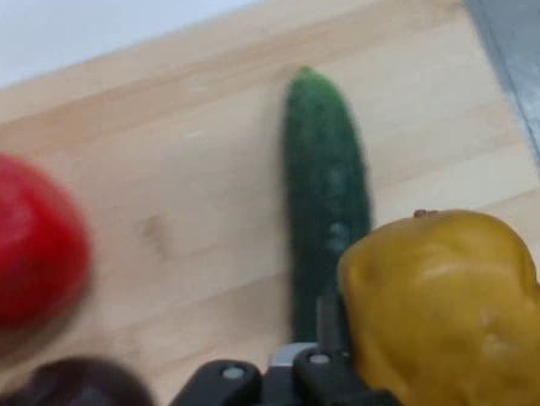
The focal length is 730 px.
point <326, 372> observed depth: 13.0 cm.
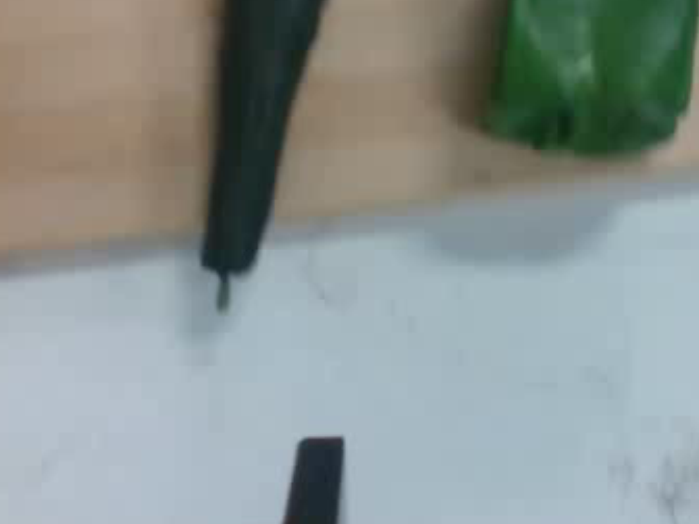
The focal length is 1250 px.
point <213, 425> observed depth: 42.1 cm.
